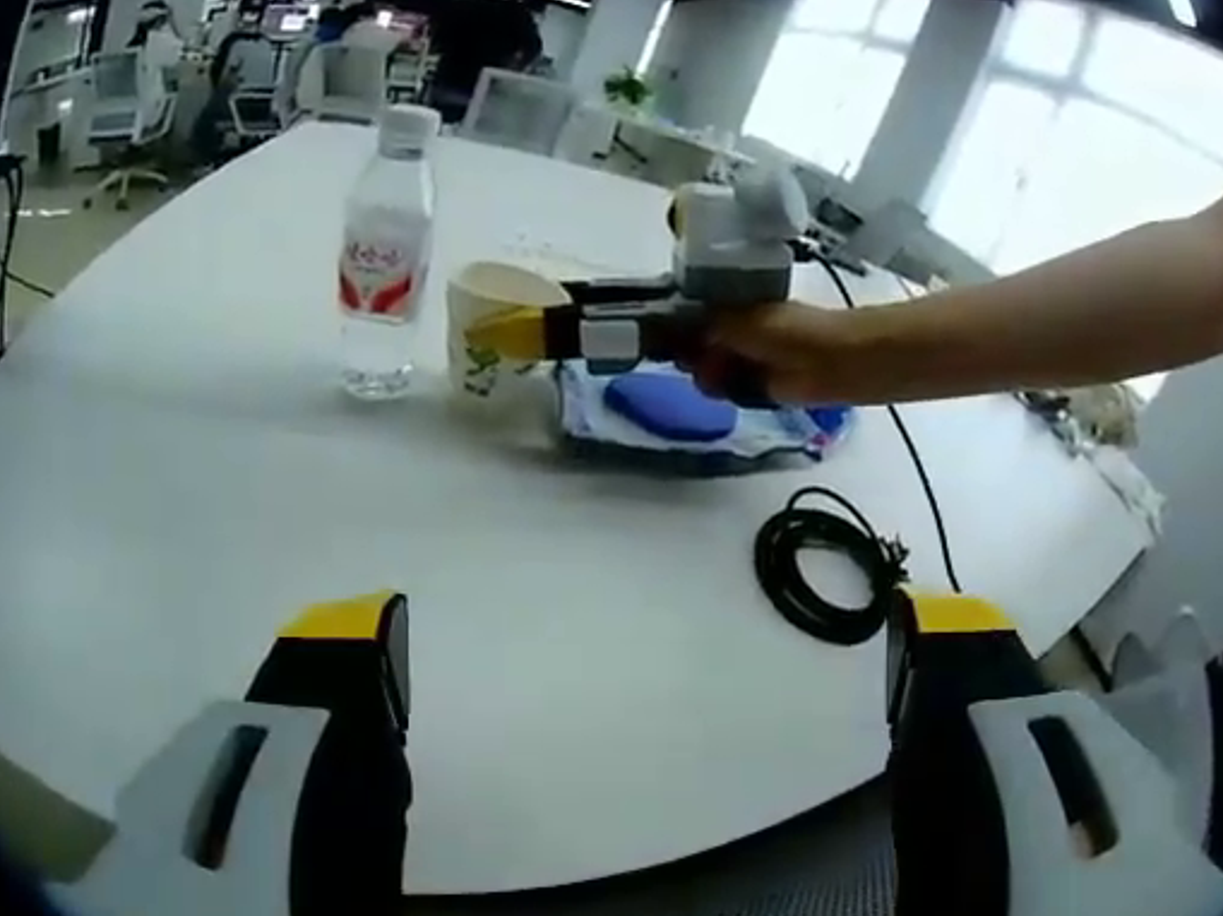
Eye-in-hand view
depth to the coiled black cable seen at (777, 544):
0.301 m
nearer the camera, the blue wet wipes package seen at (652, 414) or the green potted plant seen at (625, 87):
the blue wet wipes package
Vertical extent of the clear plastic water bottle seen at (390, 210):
0.170 m
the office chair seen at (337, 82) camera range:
1.873 m
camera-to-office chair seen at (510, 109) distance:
1.782 m
